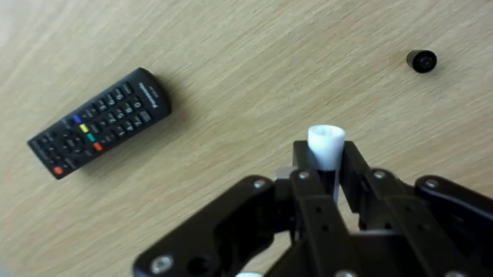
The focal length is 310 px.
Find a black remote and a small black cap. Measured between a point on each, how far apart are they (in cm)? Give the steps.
Black remote: at (100, 122), depth ≈ 29.6 cm
Small black cap: at (421, 60), depth ≈ 24.0 cm
Difference in the image plane ≈ 28.1 cm
Depth difference = 29.6 - 24.0 = 5.6 cm
Distance = √(difference in the image plane² + depth difference²) = √(28.1² + 5.6²) = 28.7 cm
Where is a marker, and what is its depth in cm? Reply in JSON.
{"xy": [326, 148], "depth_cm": 15.2}
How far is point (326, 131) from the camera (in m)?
0.161
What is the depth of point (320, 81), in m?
0.284
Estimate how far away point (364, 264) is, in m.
0.083
